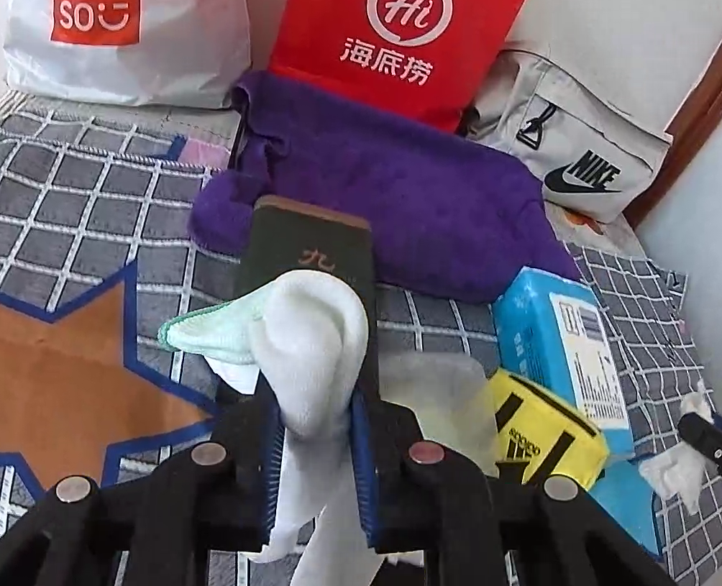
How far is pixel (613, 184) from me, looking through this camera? 53.7 cm
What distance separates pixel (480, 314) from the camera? 37.2 cm
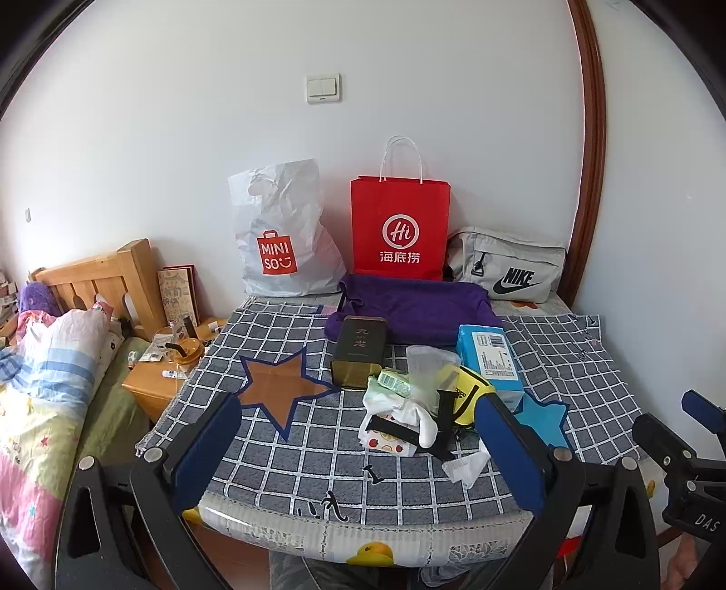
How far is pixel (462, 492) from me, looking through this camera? 28.5 cm
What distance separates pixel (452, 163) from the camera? 62.8 cm
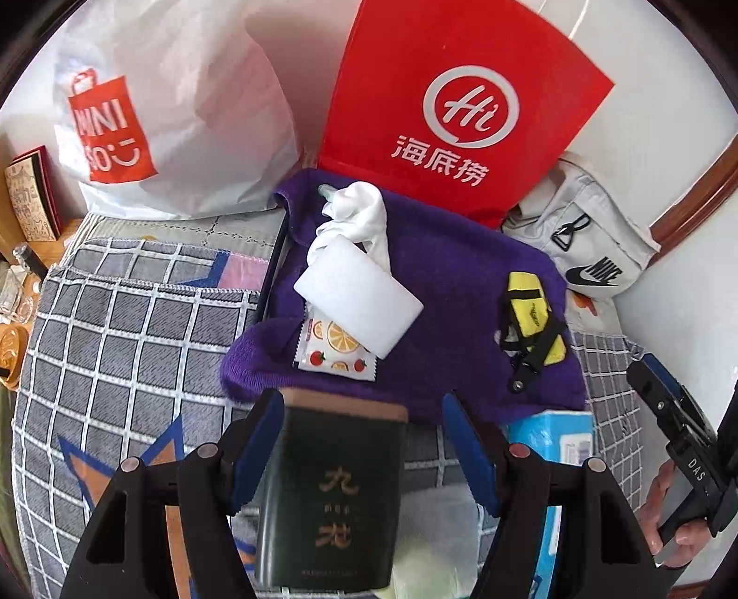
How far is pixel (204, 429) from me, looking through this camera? 16.3 cm
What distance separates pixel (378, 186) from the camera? 28.2 cm
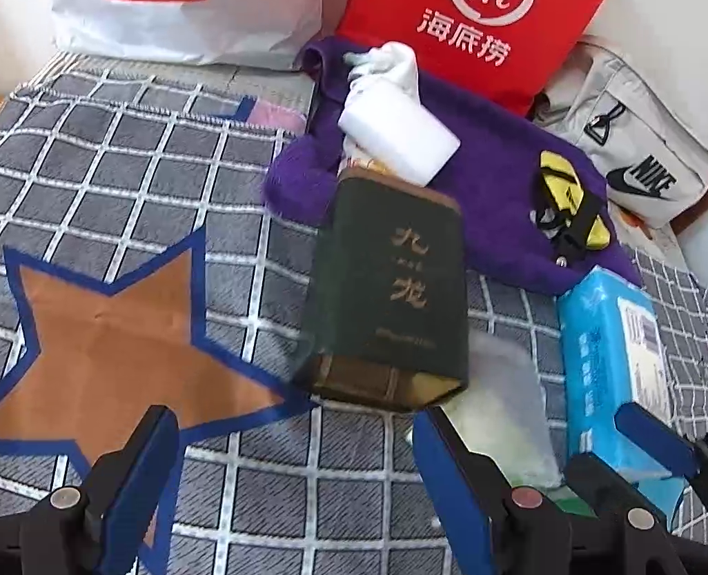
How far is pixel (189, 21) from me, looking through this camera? 26.7 cm
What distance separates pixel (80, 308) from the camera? 19.6 cm
